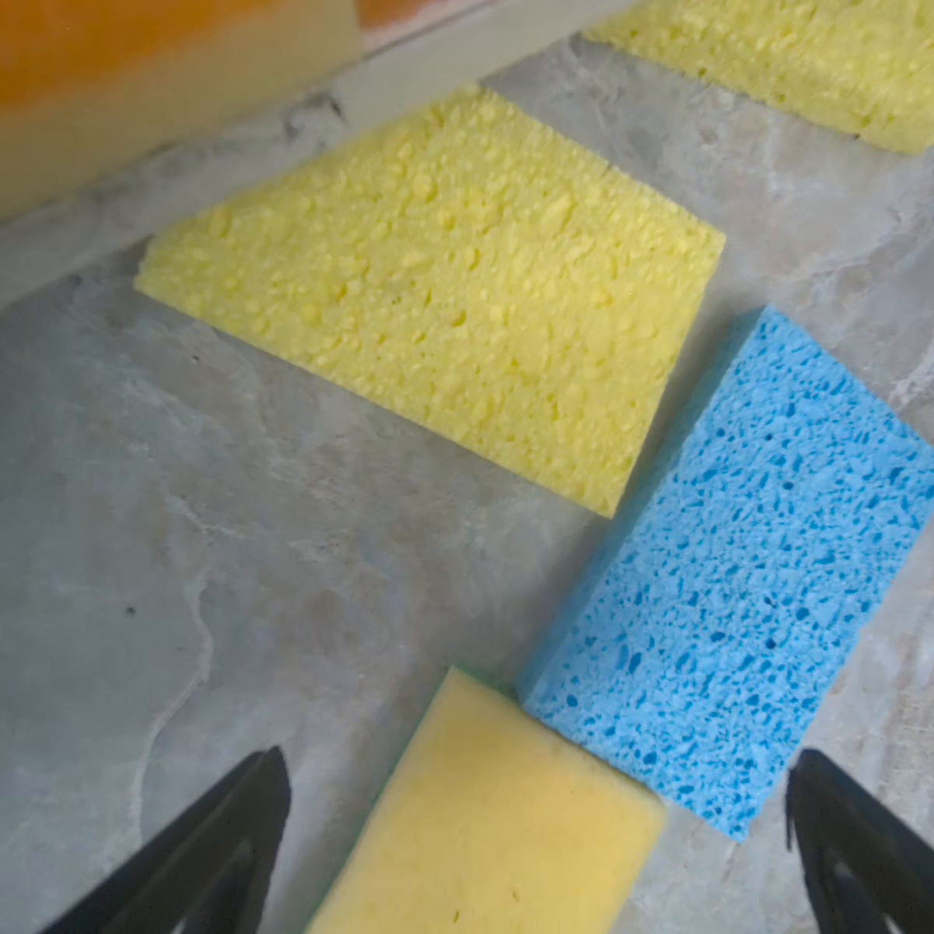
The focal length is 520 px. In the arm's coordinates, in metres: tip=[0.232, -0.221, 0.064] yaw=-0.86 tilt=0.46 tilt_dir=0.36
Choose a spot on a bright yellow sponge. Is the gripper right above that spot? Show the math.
Bright yellow sponge: pixel (867, 66)
Where the gripper would land: (505, 653)
Offset right in the picture ≈ 0.099 m
Offset up in the picture ≈ 0.151 m
Picture right, in the arm's axes = (cos(yaw), sin(yaw)) = (cos(-0.86), sin(-0.86)) = (0.652, -0.758)
Picture up, in the arm's axes = (-sin(yaw), cos(yaw)) = (0.758, 0.652)
Move = offset right × picture right + offset up × picture up = 0.099 × (0.652, -0.758) + 0.151 × (0.758, 0.652) = (0.179, 0.023) m
Goal = tip + move = (0.232, -0.221) + (0.179, 0.023) = (0.411, -0.198) m
Distance to move = √(0.179² + 0.023²) = 0.180 m
Lined up (within 0.02 m)? 0.180 ≥ 0.02, so no
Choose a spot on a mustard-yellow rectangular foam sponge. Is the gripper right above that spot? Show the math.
Mustard-yellow rectangular foam sponge: pixel (457, 267)
Where the gripper would land: (505, 653)
Offset right in the picture ≈ -0.013 m
Offset up in the picture ≈ 0.095 m
Picture right, in the arm's axes = (cos(yaw), sin(yaw)) = (cos(-0.86), sin(-0.86)) = (0.652, -0.758)
Picture up, in the arm's axes = (-sin(yaw), cos(yaw)) = (0.758, 0.652)
Move = offset right × picture right + offset up × picture up = -0.013 × (0.652, -0.758) + 0.095 × (0.758, 0.652) = (0.064, 0.072) m
Goal = tip + move = (0.232, -0.221) + (0.064, 0.072) = (0.296, -0.149) m
Distance to move = √(0.064² + 0.072²) = 0.096 m
Lined up (within 0.02 m)? 0.096 ≥ 0.02, so no
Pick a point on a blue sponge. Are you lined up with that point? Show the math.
Blue sponge: pixel (685, 663)
Where the gripper would land: (505, 653)
Offset right in the picture ≈ 0.049 m
Offset up in the picture ≈ -0.001 m
Picture right, in the arm's axes = (cos(yaw), sin(yaw)) = (cos(-0.86), sin(-0.86)) = (0.652, -0.758)
Picture up, in the arm's axes = (-sin(yaw), cos(yaw)) = (0.758, 0.652)
Move = offset right × picture right + offset up × picture up = 0.049 × (0.652, -0.758) + (-0.001) × (0.758, 0.652) = (0.031, -0.038) m
Goal = tip + move = (0.232, -0.221) + (0.031, -0.038) = (0.263, -0.259) m
Distance to move = √(0.031² + (-0.038)²) = 0.049 m
Lined up (within 0.02 m)? 0.049 ≥ 0.02, so no
